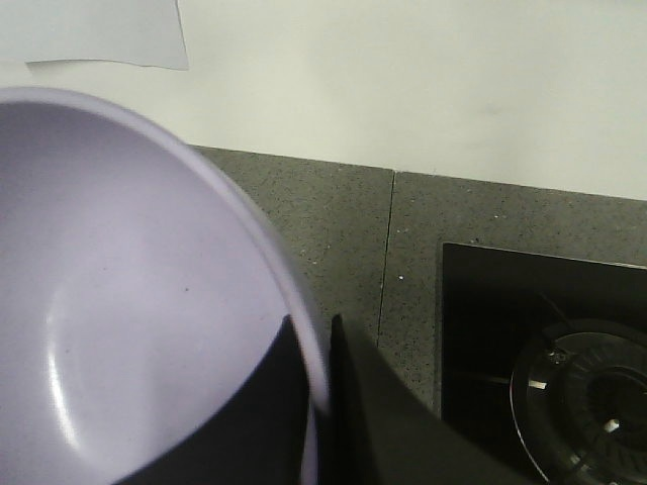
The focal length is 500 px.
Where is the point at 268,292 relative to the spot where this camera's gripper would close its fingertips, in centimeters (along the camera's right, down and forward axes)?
(-1.5, -1.2, 1.4)

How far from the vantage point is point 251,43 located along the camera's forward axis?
0.52 m

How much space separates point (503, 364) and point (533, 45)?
0.29 m

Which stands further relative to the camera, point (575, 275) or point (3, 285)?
point (575, 275)

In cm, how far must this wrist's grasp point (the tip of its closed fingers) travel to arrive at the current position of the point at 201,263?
4.5

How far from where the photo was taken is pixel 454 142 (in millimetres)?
571

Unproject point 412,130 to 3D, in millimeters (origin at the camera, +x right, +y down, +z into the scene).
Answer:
(99, -107, 567)

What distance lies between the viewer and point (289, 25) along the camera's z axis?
0.49 meters

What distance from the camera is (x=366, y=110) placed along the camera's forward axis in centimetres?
55.6

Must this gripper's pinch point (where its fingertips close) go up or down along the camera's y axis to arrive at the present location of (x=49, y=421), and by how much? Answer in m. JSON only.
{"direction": "down", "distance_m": 0.029}

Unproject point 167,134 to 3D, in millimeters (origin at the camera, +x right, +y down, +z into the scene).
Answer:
(-34, -20, 108)

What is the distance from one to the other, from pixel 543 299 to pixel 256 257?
0.44m

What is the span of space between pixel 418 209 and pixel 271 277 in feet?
1.52

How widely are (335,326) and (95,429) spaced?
0.09 meters

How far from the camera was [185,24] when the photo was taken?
1.676 ft

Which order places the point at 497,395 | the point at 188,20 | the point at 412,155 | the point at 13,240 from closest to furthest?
the point at 13,240, the point at 497,395, the point at 188,20, the point at 412,155

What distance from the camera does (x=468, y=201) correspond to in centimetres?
58.6

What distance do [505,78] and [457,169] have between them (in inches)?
5.12

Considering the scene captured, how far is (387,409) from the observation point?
0.254 feet

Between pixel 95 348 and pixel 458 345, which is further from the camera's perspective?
pixel 458 345

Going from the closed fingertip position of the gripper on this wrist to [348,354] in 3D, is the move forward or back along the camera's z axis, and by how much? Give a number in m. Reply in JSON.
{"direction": "back", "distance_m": 0.025}

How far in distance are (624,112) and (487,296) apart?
229 mm

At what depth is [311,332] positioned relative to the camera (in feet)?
0.31

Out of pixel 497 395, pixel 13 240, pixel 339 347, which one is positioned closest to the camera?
pixel 339 347

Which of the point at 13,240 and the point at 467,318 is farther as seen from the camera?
the point at 467,318

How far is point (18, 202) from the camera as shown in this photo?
0.461 feet

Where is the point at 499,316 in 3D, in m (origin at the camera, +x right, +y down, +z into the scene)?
(0.169, 0.088, 0.488)
